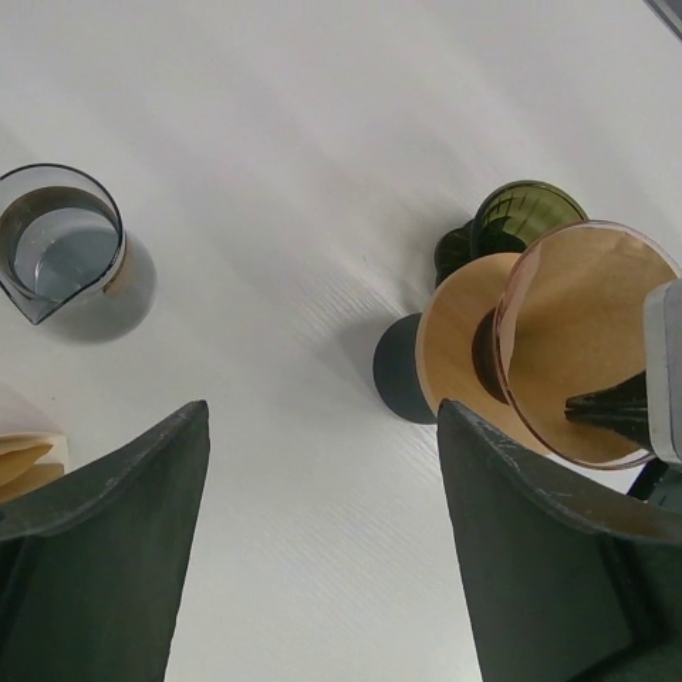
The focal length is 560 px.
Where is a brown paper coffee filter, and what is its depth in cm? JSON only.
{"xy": [569, 323], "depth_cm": 29.7}
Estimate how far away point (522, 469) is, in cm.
9.5
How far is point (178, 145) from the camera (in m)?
0.43
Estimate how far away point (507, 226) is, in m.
0.45
